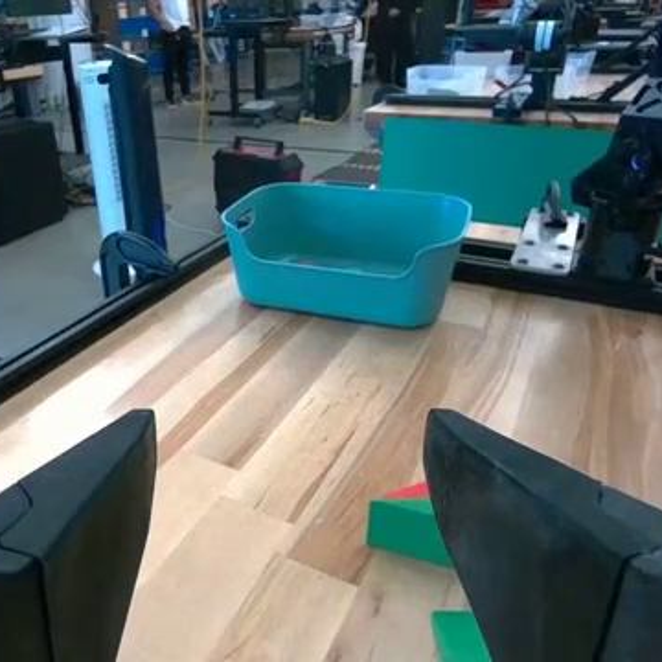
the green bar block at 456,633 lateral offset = Right by 0.08 m.
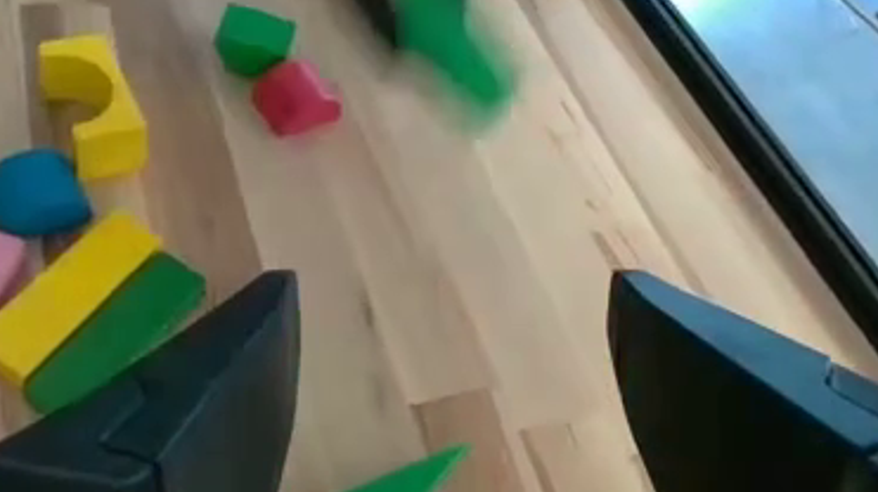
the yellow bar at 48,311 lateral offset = Left by 0.14 m.
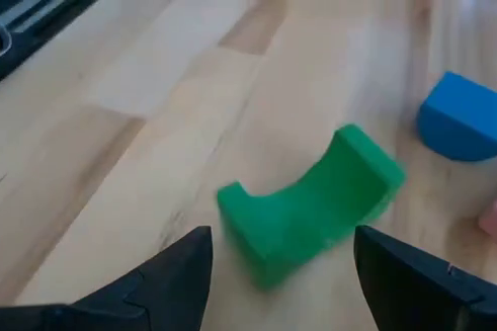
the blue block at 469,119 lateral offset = Right by 0.08 m.
